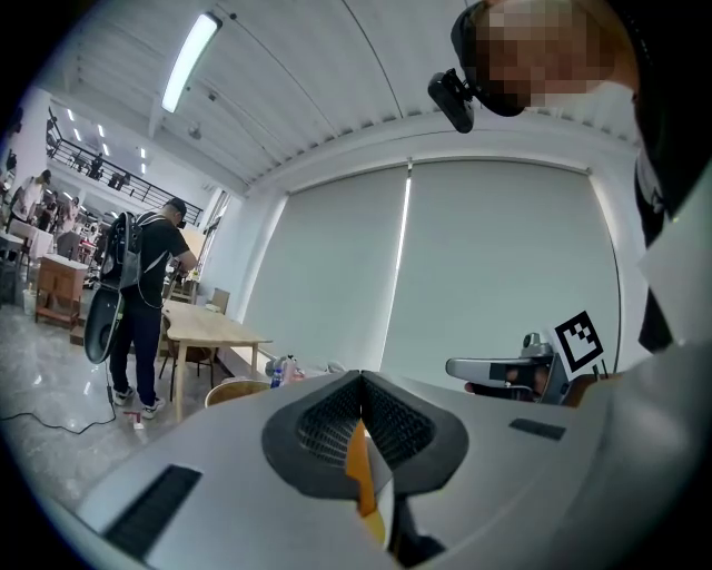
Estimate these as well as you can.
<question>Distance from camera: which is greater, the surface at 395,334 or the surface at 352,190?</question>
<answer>surface at 352,190</answer>
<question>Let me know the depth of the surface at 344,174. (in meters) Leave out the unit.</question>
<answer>1.67</answer>
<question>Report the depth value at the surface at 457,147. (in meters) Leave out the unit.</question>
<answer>1.07</answer>
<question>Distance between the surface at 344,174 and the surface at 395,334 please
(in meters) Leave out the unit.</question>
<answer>1.72</answer>
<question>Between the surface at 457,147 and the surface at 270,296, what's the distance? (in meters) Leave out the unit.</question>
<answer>2.36</answer>
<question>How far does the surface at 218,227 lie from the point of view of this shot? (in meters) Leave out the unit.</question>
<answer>3.03</answer>
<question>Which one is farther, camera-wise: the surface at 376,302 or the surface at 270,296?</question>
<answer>surface at 270,296</answer>
